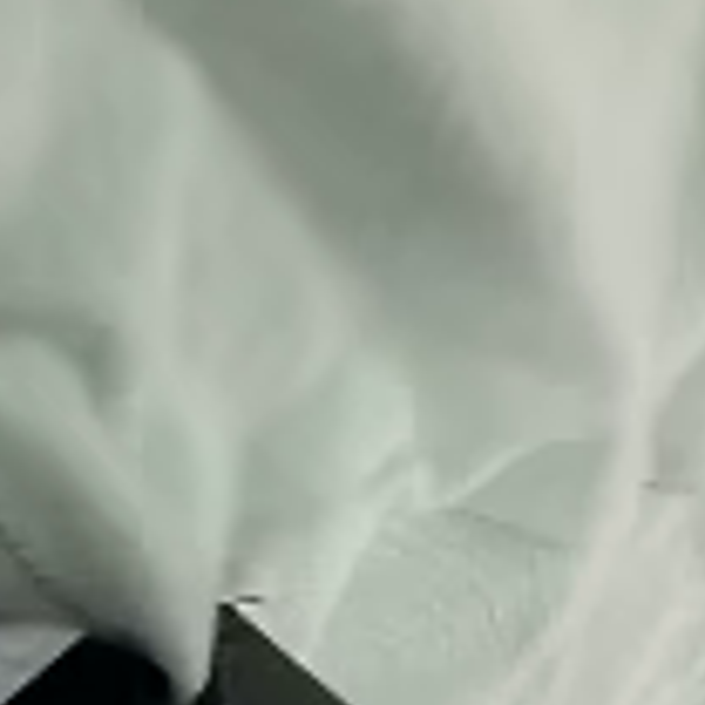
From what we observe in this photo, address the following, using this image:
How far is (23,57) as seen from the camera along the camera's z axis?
0.123 meters

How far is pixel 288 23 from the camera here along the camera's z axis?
0.465ft

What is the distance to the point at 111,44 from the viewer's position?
0.131 m

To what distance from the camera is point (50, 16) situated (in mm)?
124

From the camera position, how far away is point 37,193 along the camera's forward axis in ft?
0.427

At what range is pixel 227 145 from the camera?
14.9cm

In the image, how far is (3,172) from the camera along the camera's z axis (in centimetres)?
12.6

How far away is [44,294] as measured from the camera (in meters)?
0.135

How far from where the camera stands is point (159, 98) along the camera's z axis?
0.139 meters
